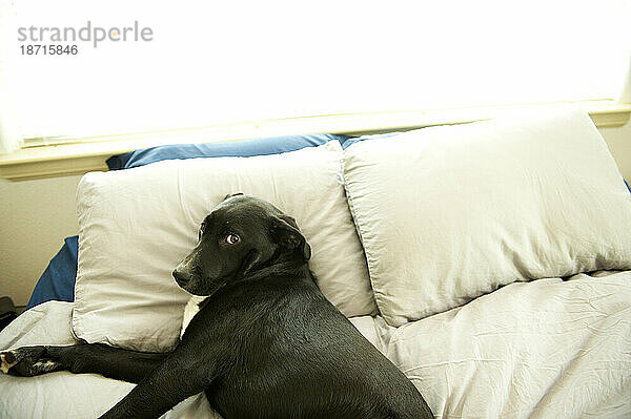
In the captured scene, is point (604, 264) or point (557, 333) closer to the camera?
point (557, 333)

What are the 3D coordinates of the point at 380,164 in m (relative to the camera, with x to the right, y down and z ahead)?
(0.19, -0.13, 1.59)

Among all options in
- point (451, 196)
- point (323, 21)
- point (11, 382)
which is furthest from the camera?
point (323, 21)

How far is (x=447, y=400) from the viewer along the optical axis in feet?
3.95

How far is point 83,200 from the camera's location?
4.92ft

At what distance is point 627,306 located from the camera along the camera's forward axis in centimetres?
135

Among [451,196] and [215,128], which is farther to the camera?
[215,128]

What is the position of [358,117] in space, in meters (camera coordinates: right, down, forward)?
(0.17, -0.37, 2.19)

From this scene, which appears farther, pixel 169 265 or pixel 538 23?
pixel 538 23

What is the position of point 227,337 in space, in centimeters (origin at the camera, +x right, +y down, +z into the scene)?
(-19, 28, 122)

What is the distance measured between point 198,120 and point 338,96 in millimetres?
549

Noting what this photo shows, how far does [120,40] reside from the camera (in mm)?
1909

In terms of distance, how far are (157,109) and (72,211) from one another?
479mm

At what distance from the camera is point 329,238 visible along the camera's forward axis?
1545 millimetres

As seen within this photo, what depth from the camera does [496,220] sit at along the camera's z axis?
1.49m

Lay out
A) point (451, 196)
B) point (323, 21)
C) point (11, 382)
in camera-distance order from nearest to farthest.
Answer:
point (11, 382) → point (451, 196) → point (323, 21)

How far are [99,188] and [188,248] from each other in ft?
0.97

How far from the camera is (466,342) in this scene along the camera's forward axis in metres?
1.32

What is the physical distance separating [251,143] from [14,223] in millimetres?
913

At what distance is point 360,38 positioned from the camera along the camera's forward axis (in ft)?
6.93

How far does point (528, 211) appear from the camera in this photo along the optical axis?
1.52 meters

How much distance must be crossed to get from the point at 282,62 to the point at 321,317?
1141mm

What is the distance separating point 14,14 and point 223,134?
77cm
